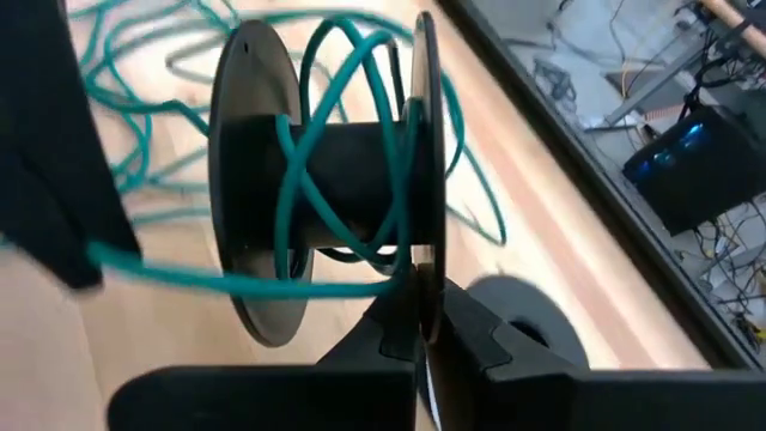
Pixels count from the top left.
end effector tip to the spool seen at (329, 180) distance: 0.043 m.
